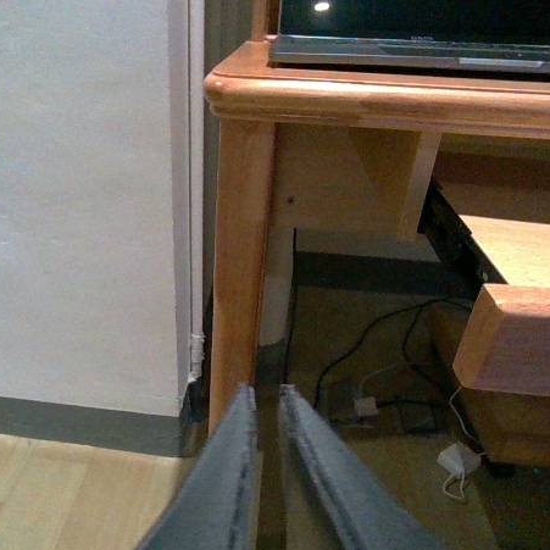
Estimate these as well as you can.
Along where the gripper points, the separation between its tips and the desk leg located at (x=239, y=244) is 27 centimeters.
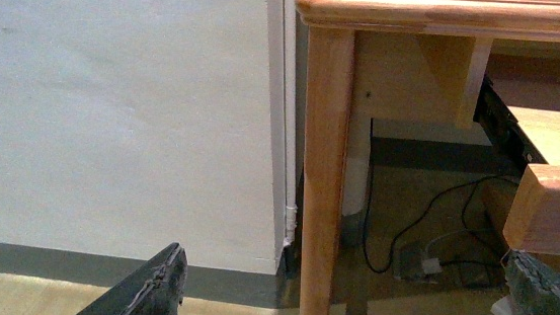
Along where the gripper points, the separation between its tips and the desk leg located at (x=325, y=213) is 27 centimeters.
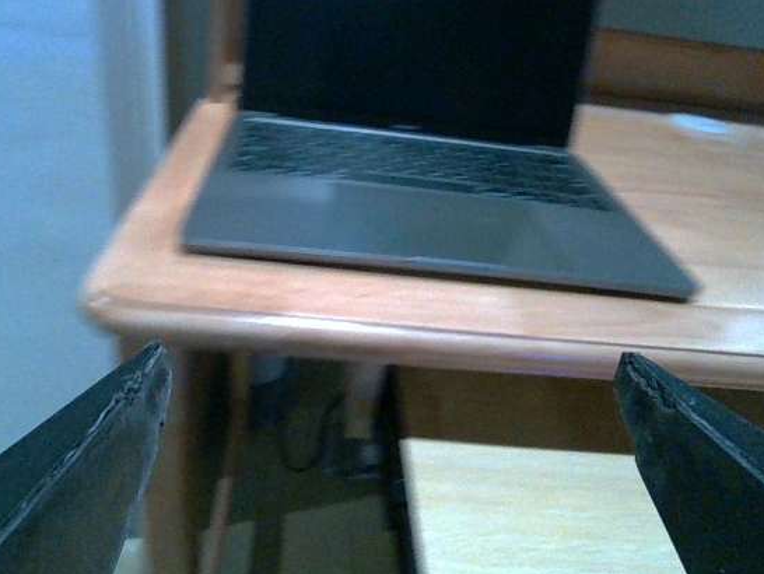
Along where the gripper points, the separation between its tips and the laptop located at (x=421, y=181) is 30 centimeters.
